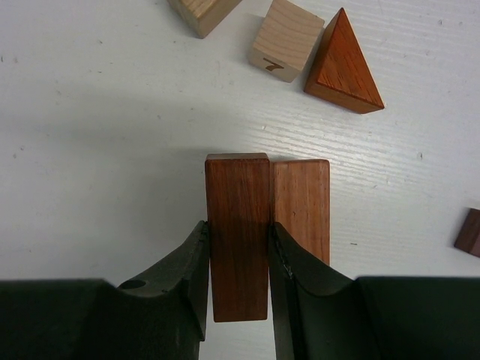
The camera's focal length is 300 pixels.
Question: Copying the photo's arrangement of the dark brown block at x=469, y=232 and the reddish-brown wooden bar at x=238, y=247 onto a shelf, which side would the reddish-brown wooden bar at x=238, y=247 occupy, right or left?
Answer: left

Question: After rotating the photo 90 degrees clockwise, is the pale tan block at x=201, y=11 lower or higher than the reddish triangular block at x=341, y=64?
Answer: higher

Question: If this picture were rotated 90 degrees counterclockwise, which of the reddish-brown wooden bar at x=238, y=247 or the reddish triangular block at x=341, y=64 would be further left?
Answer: the reddish triangular block

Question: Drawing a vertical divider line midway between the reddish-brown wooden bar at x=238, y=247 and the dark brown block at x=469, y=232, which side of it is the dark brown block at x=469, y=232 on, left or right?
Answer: right

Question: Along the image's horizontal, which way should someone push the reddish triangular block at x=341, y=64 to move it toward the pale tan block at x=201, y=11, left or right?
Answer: left

